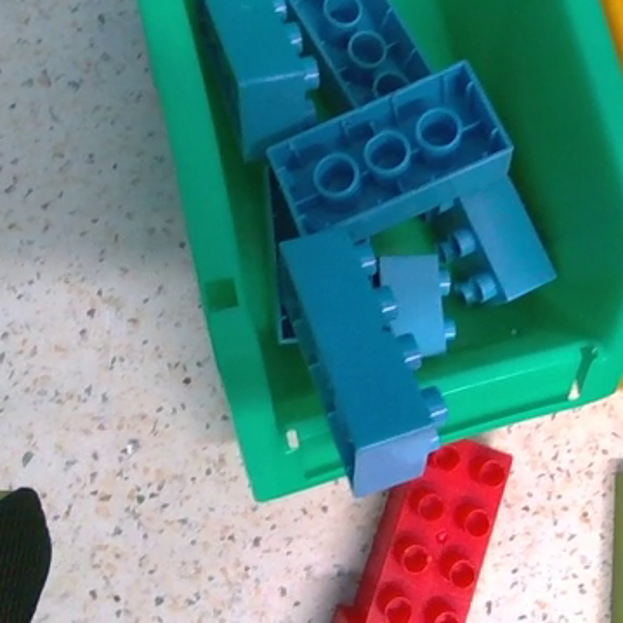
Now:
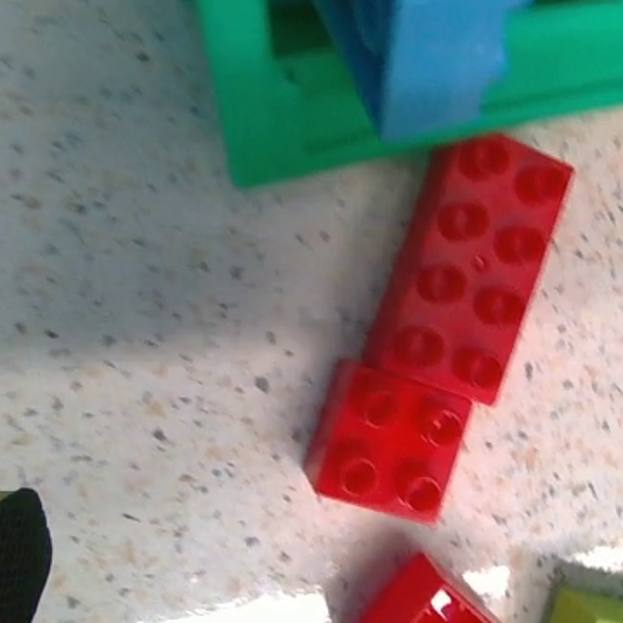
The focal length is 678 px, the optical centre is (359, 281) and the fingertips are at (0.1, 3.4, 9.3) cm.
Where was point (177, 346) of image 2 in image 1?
[211, 602]
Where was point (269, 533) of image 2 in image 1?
out of view
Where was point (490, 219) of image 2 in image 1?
[448, 501]
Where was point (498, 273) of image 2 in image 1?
[457, 542]
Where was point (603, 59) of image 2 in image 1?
[523, 391]
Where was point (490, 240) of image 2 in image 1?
[449, 516]
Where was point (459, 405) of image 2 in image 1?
out of view
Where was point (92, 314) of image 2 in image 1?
[147, 581]
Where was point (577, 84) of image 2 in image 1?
[507, 406]
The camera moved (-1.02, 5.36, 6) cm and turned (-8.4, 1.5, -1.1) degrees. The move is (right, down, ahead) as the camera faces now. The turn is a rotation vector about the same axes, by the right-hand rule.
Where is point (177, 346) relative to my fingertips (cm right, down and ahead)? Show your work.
In image 1: (211, 602)
Lens distortion: small
Without the rotation = (211, 602) rotated by (8.4, -1.5, 1.1) degrees = (196, 486)
Disparity in y = 486 - 346 = 140 px
Pixels from centre = 486 - 281 = 205 px
Depth = (focal length * move down - pixels from centre * move ahead) / disparity = (678 * 5.36 - 205 * 6) / 140 = (3634.08 - 1230) / 140 = 2404.08 / 140 = 17.2 cm
Right of the camera = (x - centre x) * depth / focal length = (177 - 359) * 17.2 / 678 = -4.6 cm
Down from the camera = (y - centre y) * depth / focal length = (346 - 281) * 17.2 / 678 = 1.6 cm
Offset = (right, down, depth) - fingertips = (-4.6, 1.6, 17.2) - (0.1, 3.4, 9.3) = (-4.7, -1.8, 7.9) cm
Is that point where the fingertips would close? no
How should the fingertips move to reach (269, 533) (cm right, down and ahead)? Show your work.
In image 1: out of view, so can't triangulate
Estimated depth ~ 17.1 cm
Right of the camera = (x - centre x) * depth / focal length = (269 - 359) * 17.1 / 678 = -2.3 cm
Down from the camera = (y - centre y) * depth / focal length = (533 - 281) * 17.1 / 678 = 6.4 cm
Offset = (right, down, depth) - fingertips = (-2.3, 6.4, 17.1) - (0.1, 3.4, 9.3) = (-2.4, 3.0, 7.8) cm
Is that point where the fingertips would close? no
